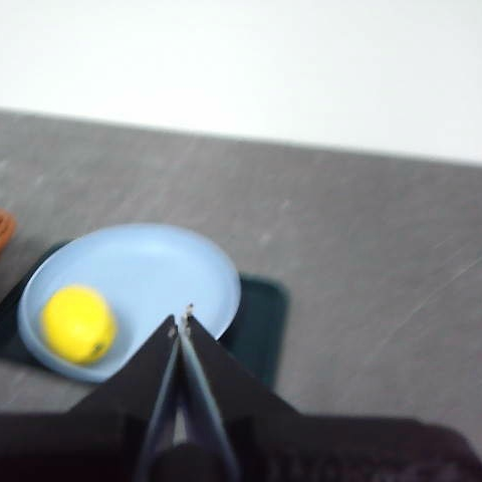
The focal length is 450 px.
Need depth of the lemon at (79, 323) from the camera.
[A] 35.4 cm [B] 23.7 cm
[A] 35.4 cm

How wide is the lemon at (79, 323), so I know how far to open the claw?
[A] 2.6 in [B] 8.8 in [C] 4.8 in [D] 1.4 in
[A] 2.6 in

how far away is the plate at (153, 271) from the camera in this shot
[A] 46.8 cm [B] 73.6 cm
[A] 46.8 cm

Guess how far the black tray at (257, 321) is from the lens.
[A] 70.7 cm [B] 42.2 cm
[B] 42.2 cm

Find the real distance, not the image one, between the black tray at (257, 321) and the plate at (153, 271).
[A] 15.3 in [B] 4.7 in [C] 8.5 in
[B] 4.7 in

